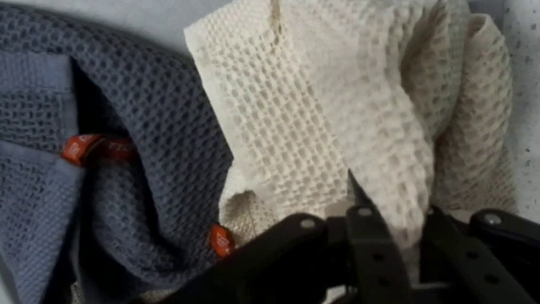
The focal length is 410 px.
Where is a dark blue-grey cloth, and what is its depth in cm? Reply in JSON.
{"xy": [47, 78], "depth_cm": 18.3}
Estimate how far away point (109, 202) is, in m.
0.20
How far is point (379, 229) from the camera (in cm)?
11.3
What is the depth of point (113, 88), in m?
0.18
